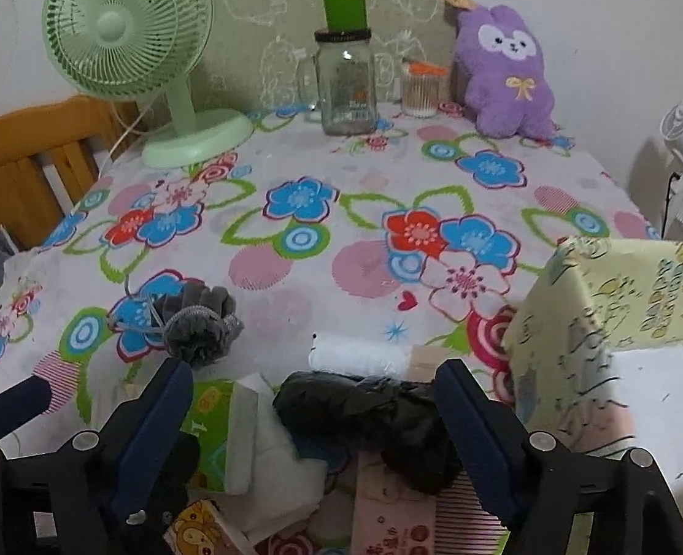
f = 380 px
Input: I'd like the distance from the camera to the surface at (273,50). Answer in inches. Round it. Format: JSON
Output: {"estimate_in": 20}
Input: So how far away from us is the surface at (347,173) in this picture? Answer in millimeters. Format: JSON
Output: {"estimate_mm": 397}
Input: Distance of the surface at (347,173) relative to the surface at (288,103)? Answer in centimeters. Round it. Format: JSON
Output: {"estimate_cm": 26}
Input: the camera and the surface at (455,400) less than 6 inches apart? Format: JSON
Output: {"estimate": true}
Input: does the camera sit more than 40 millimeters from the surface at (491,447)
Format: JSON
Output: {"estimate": true}
